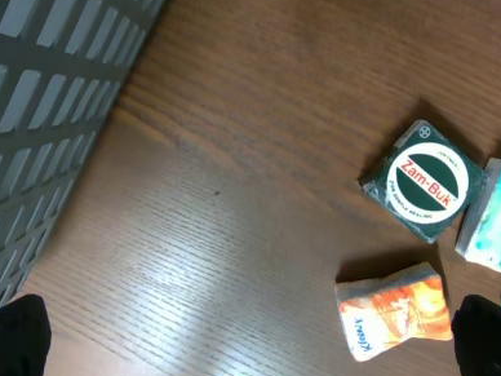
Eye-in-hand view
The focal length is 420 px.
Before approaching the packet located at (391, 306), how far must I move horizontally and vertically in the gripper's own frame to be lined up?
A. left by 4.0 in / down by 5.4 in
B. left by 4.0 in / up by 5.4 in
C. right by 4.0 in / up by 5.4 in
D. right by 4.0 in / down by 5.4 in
D.
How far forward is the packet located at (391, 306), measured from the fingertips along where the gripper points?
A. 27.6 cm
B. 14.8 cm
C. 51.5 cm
B.
